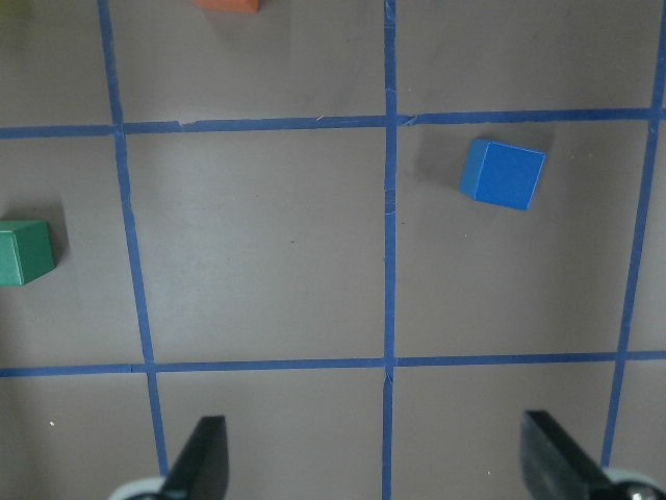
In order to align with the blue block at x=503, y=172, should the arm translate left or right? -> Right, that's it.
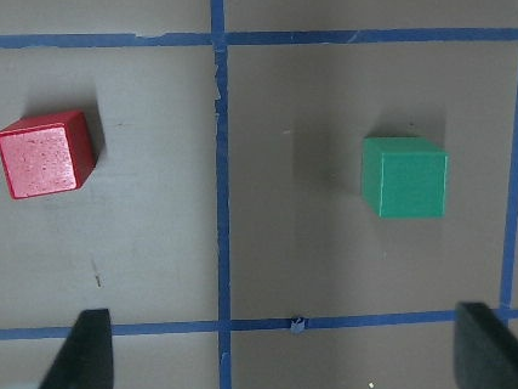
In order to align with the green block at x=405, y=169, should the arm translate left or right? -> Right, that's it.
